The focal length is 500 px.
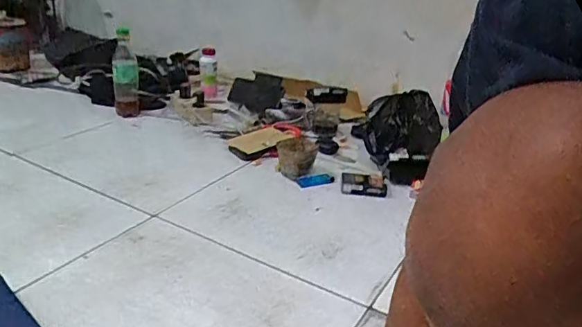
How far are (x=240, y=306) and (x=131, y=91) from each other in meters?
0.852

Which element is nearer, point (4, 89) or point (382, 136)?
point (382, 136)

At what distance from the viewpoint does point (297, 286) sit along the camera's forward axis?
720 mm

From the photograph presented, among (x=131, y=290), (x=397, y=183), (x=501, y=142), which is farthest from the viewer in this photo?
(x=397, y=183)

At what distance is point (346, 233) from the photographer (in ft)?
2.799

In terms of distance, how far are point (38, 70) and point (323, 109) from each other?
81.9 cm

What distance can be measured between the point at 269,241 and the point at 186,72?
1.040m

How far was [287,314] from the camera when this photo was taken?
0.662 metres

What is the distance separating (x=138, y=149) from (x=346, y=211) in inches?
19.02

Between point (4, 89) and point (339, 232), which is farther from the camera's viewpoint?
point (4, 89)

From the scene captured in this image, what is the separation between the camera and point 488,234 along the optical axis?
0.661 feet

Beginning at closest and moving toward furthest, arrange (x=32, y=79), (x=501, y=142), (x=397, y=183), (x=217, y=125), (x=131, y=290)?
1. (x=501, y=142)
2. (x=131, y=290)
3. (x=397, y=183)
4. (x=217, y=125)
5. (x=32, y=79)

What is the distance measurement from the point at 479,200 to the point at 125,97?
1229mm

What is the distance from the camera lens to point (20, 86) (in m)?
1.429

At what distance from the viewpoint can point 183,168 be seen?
1028 mm

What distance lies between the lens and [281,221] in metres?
0.885

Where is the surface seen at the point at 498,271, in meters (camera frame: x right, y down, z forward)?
(0.084, 0.044, 0.203)

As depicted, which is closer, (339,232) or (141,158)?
(339,232)

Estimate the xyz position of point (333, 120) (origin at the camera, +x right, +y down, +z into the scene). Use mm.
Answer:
(112, -114, 1316)

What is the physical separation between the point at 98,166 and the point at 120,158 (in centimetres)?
8.2

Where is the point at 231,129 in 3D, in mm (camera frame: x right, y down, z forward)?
(-149, -84, 1244)

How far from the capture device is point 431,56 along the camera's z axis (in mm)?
1170

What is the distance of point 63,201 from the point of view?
863 millimetres
